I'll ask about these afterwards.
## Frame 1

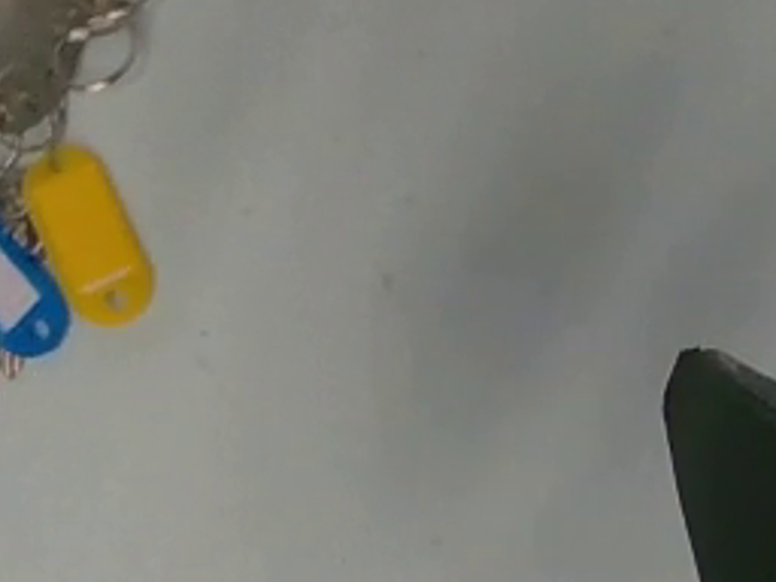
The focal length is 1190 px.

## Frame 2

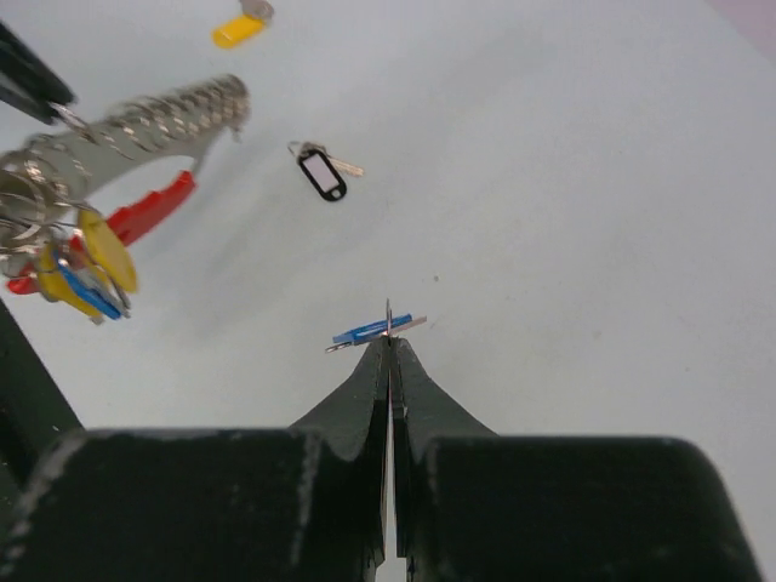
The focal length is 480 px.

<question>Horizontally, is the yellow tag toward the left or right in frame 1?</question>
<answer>left</answer>
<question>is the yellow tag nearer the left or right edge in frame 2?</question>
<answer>left</answer>
